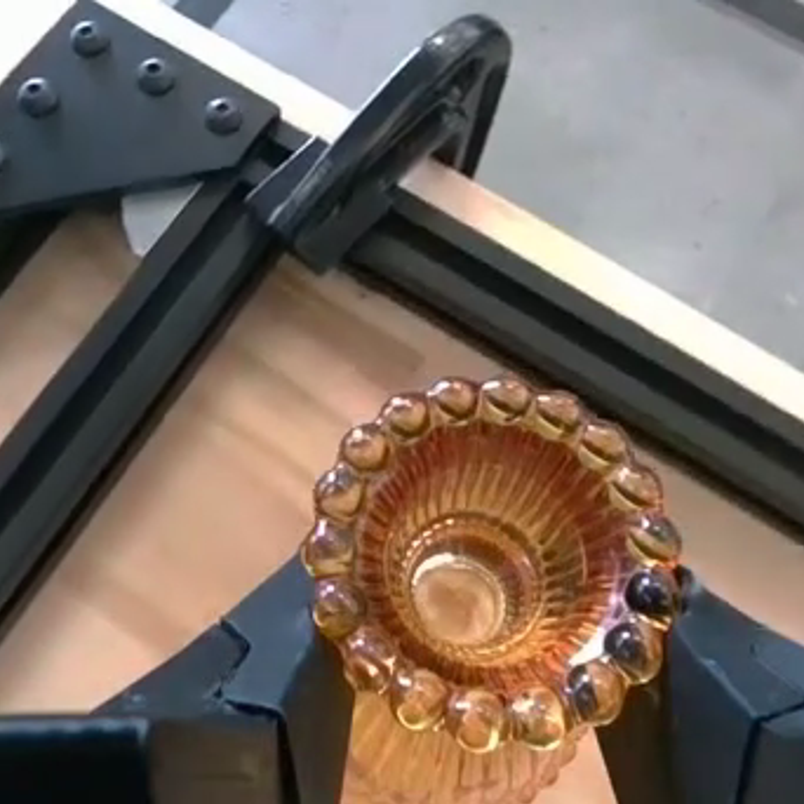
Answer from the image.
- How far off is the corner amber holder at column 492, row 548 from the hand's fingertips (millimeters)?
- 18 mm.
